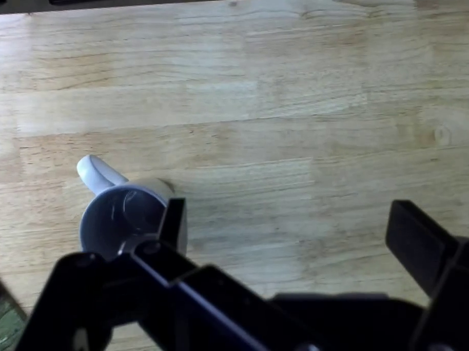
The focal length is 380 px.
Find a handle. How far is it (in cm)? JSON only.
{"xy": [99, 177], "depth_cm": 34.3}
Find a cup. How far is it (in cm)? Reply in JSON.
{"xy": [122, 217], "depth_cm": 43.6}
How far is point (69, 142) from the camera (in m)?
0.441
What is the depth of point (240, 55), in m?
0.442
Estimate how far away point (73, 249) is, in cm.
45.3
